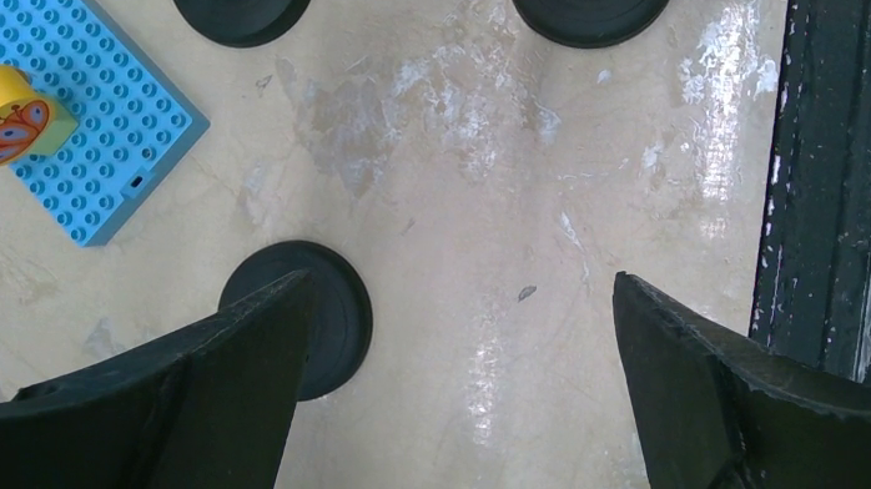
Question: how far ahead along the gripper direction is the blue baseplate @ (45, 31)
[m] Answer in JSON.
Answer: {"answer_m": 0.268}

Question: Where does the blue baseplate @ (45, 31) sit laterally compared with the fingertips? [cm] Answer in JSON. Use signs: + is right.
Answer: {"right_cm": -31.8}

